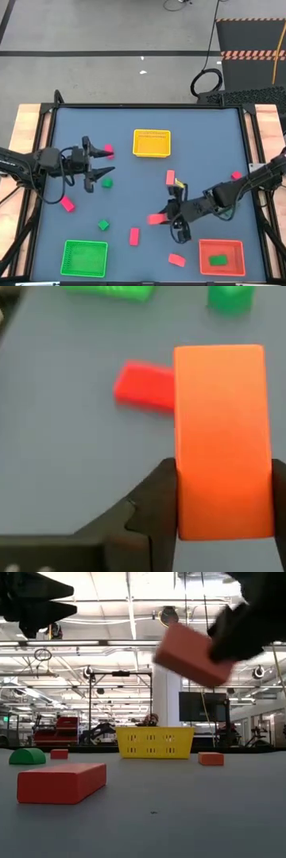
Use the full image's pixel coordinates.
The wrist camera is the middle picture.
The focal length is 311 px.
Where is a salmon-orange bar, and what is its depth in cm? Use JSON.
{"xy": [222, 439], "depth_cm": 9.0}
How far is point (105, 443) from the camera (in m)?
0.22
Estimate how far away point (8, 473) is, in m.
0.21
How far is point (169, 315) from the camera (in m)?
0.28
